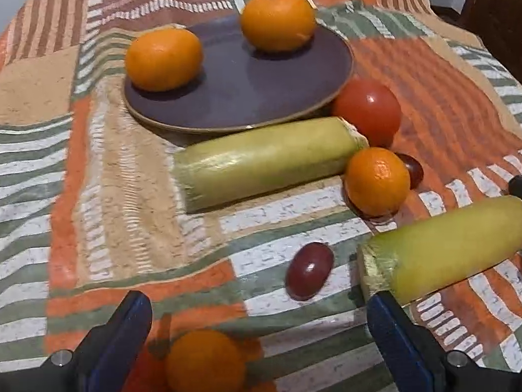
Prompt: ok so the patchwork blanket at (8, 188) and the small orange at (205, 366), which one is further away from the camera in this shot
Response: patchwork blanket

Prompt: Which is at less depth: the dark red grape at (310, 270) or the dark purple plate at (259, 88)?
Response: dark red grape

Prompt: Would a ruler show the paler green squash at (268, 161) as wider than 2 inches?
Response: no

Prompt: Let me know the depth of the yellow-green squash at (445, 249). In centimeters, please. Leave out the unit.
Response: 12.2

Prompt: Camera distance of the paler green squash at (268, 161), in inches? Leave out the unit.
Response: 6.4

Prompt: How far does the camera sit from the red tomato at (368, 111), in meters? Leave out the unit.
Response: 0.175

